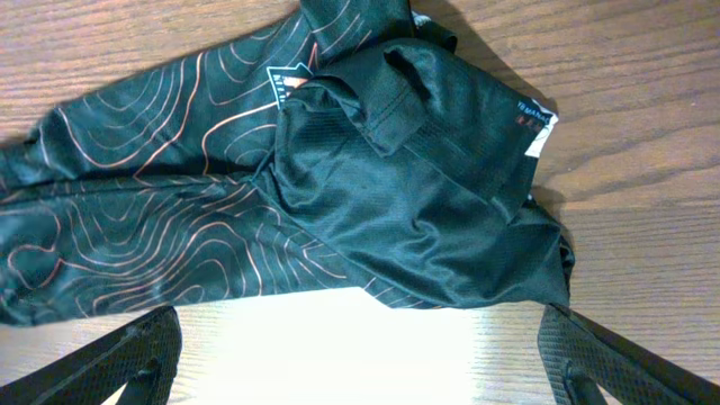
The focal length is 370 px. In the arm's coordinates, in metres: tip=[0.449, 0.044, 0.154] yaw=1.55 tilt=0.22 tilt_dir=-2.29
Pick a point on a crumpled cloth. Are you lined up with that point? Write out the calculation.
Crumpled cloth: at (405, 191)
Where the gripper would land: (395, 200)
Offset right in the picture ≈ 0.006 m
Offset up in the picture ≈ 0.005 m
Picture right, in the arm's axes = (cos(yaw), sin(yaw)) = (cos(1.55), sin(1.55)) = (0.021, 1.000)
Picture up, in the arm's axes = (-sin(yaw), cos(yaw)) = (-1.000, 0.021)
Move = offset right × picture right + offset up × picture up = 0.006 × (0.021, 1.000) + 0.005 × (-1.000, 0.021) = (-0.005, 0.006) m
New position = tip + move = (0.449, 0.044) + (-0.005, 0.006) = (0.444, 0.050) m
Distance to move = √((-0.005)² + 0.006²) = 0.008 m
Lined up (within 0.02 m)? 0.008 < 0.02, so yes
